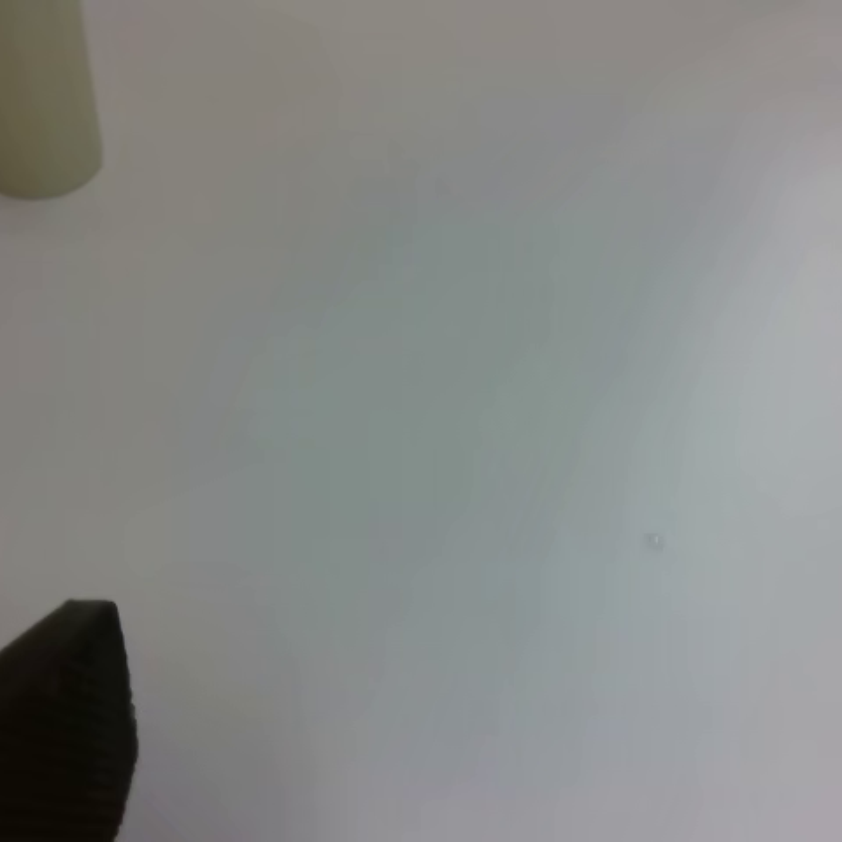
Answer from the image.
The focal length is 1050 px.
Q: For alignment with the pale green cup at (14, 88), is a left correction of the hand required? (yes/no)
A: Yes
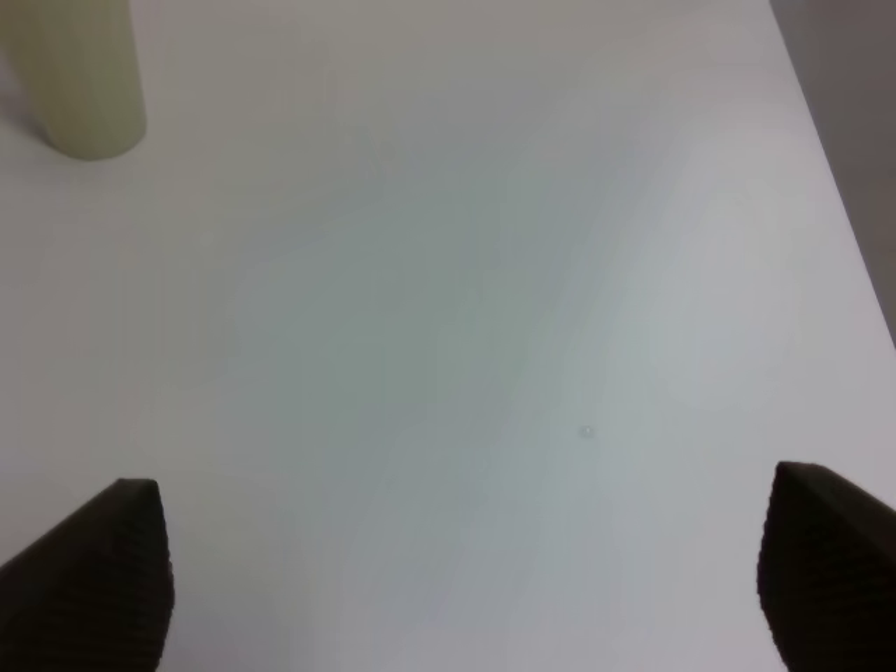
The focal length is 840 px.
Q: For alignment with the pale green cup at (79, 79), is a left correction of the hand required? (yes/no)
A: Yes
